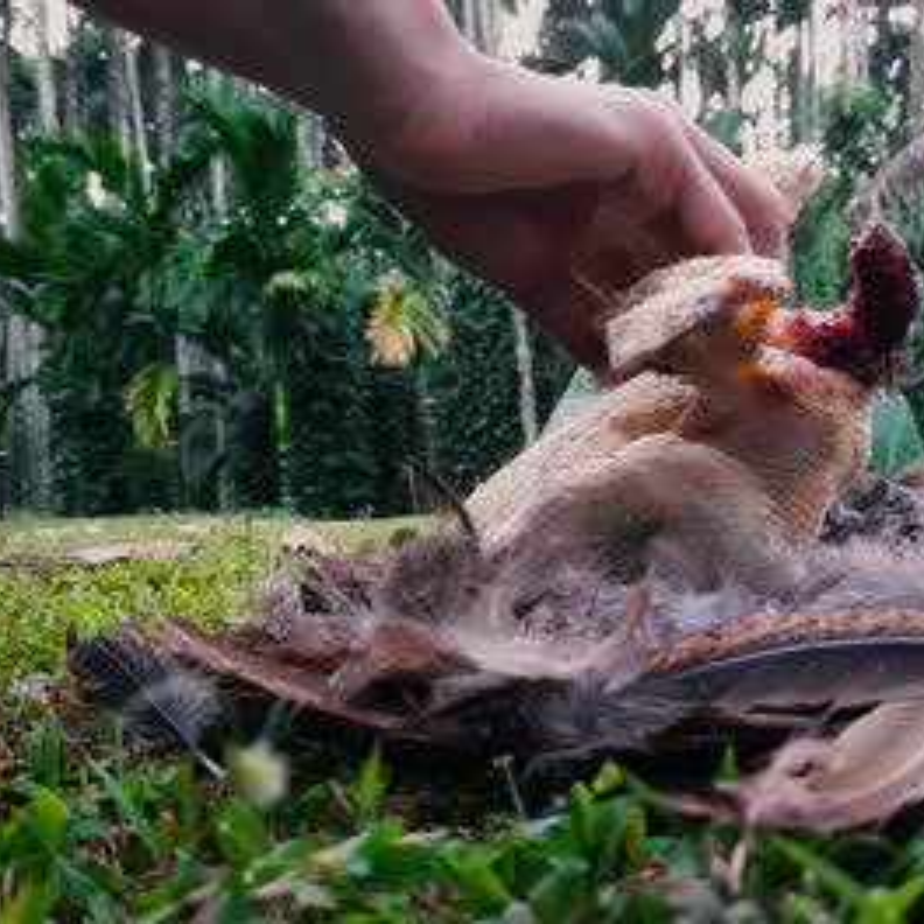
**Which is nearer to the camera, would you say: the brown feather at (890, 757) or the spot at (694, 211)?**
the brown feather at (890, 757)

**which is nearer, the spot at (806, 666) or the plucked chicken carcass**
the spot at (806, 666)

**Can you measure the plucked chicken carcass at (712, 425) to the spot at (806, 666) in centimeters?**
roughly 28.9 cm

